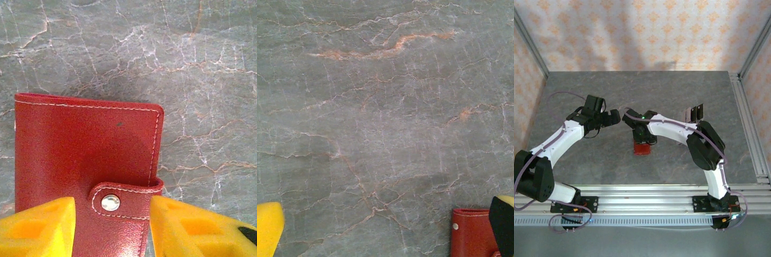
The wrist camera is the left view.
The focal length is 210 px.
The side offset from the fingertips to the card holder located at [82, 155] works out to 15 mm to the left.
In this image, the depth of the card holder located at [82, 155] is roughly 104 mm.
